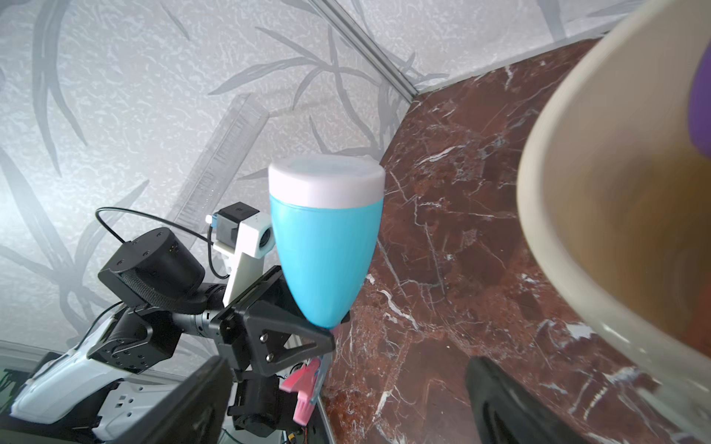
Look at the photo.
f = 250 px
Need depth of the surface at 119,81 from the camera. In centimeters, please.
53.0 cm from the camera.
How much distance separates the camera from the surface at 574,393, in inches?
It's about 8.9 in away.
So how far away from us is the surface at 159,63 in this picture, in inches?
That's 21.6 in.
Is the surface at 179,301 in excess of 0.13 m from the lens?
yes
